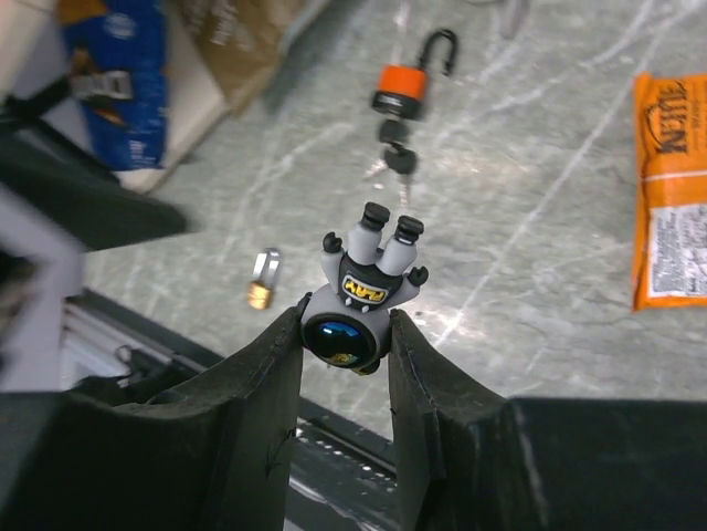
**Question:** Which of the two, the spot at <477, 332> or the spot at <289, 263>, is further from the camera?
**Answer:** spot at <289, 263>

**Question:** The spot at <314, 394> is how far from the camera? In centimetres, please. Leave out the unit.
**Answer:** 7.7

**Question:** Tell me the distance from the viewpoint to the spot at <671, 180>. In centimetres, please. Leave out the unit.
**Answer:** 29.6

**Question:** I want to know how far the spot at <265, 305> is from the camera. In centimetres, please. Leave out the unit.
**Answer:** 52.4

